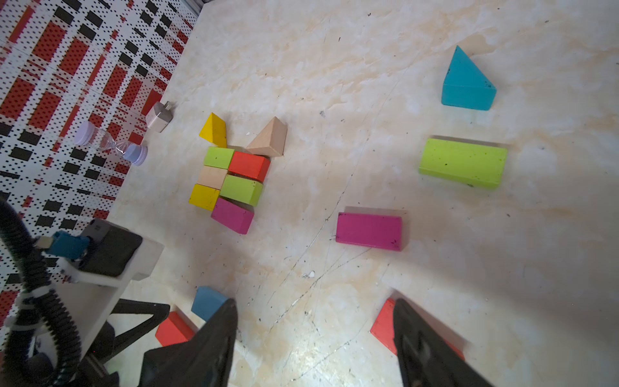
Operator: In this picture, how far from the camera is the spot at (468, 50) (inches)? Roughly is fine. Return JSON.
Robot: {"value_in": 9}
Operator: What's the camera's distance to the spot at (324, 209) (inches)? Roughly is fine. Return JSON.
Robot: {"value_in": 10}
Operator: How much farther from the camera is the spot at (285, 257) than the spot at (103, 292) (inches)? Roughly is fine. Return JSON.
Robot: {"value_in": 4}
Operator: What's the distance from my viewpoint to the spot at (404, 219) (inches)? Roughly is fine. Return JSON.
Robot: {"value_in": 8}
